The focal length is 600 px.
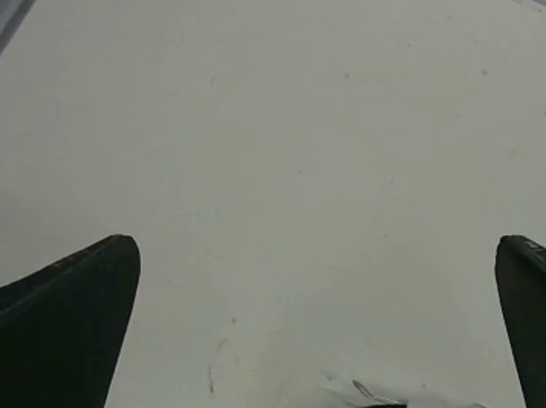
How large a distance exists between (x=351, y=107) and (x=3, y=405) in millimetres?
543

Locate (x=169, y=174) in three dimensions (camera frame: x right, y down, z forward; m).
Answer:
(-0.090, -0.026, 0.539)

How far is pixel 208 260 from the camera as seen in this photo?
0.52 metres

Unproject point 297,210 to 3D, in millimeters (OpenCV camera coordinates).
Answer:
(24, 5, 553)

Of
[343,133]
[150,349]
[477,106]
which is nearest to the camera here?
[150,349]

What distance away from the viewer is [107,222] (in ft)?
1.68

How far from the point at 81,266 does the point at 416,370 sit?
0.45 metres

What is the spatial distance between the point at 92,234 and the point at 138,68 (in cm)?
16.8

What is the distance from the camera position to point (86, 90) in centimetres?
55.2

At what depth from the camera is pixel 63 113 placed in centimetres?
53.8

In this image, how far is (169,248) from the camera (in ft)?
1.69

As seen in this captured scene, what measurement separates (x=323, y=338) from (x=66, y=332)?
413mm

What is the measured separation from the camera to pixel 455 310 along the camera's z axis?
548 millimetres

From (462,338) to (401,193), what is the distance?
150 mm

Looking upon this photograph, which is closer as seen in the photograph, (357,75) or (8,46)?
(8,46)

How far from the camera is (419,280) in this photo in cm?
55.3

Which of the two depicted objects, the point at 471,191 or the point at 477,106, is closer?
the point at 471,191

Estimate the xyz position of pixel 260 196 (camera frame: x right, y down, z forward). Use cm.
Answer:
(-1.0, -0.7, 55.1)

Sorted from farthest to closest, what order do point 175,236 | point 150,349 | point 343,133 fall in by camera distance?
point 343,133, point 175,236, point 150,349

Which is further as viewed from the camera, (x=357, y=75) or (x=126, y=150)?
(x=357, y=75)

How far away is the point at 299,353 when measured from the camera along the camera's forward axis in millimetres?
503

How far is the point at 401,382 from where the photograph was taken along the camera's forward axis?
512 mm

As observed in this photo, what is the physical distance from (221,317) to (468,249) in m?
0.25
